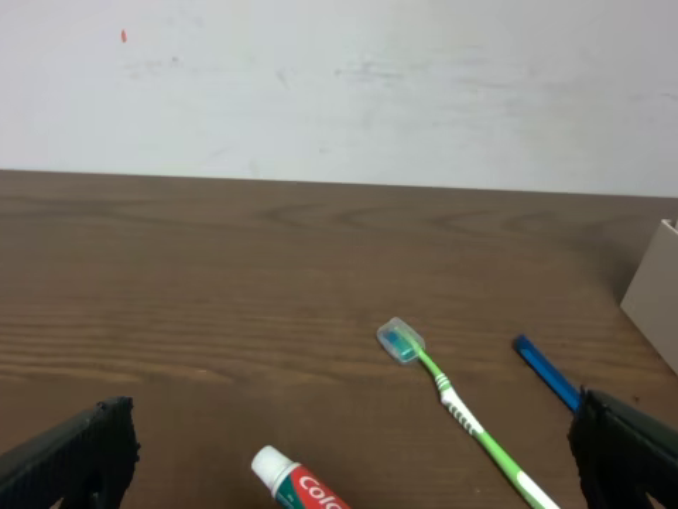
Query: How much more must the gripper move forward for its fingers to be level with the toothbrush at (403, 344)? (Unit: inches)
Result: Approx. 8 inches
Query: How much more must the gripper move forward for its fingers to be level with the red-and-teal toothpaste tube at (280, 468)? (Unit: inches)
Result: Approx. 4 inches
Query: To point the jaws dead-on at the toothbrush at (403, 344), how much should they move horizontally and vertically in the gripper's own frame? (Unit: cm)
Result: Right by 4 centimetres; down by 14 centimetres
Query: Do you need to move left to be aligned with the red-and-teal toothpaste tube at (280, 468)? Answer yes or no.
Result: Yes
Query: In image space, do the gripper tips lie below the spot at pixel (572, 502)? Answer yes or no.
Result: No
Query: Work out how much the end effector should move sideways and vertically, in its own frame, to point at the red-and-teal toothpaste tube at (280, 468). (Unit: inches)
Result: Left by 1 inch and down by 5 inches
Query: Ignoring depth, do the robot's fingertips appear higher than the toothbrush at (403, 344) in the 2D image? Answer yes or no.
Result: No
